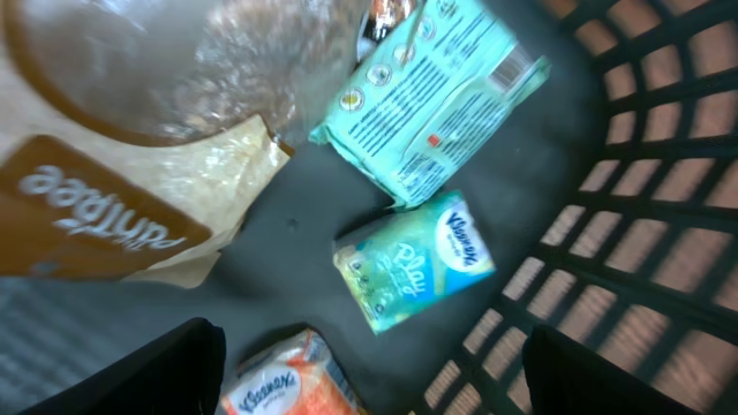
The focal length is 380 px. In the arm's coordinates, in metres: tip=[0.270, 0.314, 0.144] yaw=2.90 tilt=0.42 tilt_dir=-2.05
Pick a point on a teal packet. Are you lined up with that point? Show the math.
Teal packet: at (413, 258)
Where the gripper would land: (350, 267)
Gap right in the picture ≈ 0.032 m
Gap up in the picture ≈ 0.005 m
Picture right, in the arm's axes = (cos(yaw), sin(yaw)) = (cos(2.90), sin(2.90)) = (-0.971, 0.239)
Picture up, in the arm's axes = (-sin(yaw), cos(yaw)) = (-0.239, -0.971)
Move = gap right × picture right + gap up × picture up = 0.032 × (-0.971, 0.239) + 0.005 × (-0.239, -0.971) = (-0.032, 0.003) m
Goal = tip + move = (0.270, 0.314) + (-0.032, 0.003) = (0.238, 0.317) m
Distance to move = √((-0.032)² + 0.003²) = 0.032 m
Lined up (within 0.02 m)? 0.032 ≥ 0.02, so no
